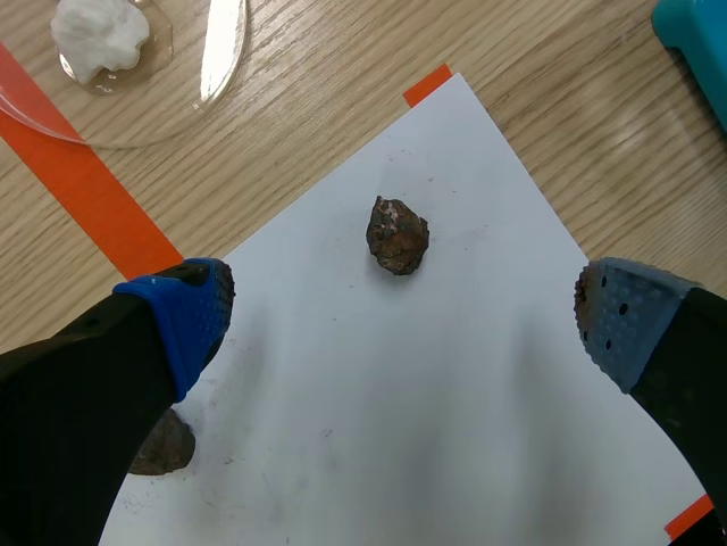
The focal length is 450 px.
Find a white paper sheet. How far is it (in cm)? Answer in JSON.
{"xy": [377, 408], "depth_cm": 16.7}
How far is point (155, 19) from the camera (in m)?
0.145
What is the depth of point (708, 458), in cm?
7.6
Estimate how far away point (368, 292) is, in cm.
16.2
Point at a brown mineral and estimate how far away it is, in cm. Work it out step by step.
Position in the image: (398, 236)
Edge pixels: (388, 270), (406, 205)
Size in the image = sqrt((406 - 388)^2 + (270 - 205)^2) = 67 px
Actual size: about 2.2 cm
Depth = focal length * actual size / size in the image = 450 * 2.2 / 67 = 14.8 cm
